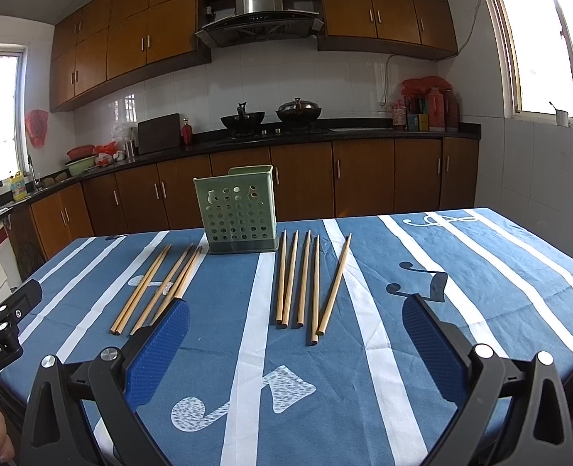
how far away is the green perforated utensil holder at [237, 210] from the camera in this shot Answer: 0.425 m
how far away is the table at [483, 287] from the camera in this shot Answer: 0.281 m
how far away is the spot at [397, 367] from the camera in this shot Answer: 0.207 m
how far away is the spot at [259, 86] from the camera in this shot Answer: 1.806 m
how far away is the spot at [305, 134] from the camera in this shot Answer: 1.491 m
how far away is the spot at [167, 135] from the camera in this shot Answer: 1.867 m
